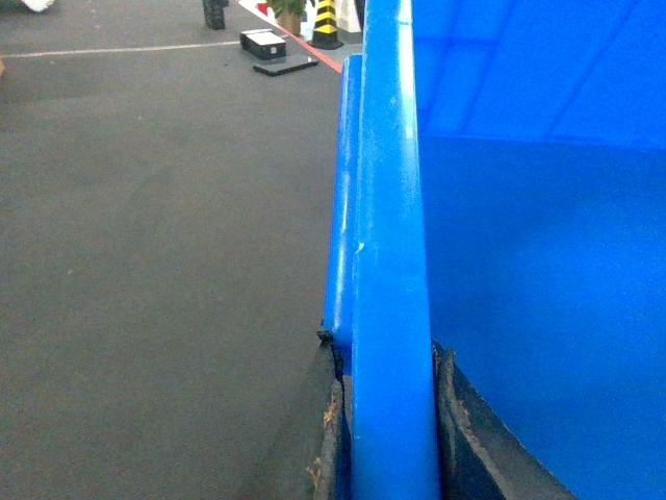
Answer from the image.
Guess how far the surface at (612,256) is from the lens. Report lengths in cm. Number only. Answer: 27.3
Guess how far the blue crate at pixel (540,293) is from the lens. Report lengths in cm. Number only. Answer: 25.9
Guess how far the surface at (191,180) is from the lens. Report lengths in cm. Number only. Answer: 67.2
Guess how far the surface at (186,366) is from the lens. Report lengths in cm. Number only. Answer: 39.6
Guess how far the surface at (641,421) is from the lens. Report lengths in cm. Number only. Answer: 23.3
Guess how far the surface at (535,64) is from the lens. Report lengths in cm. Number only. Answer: 24.6
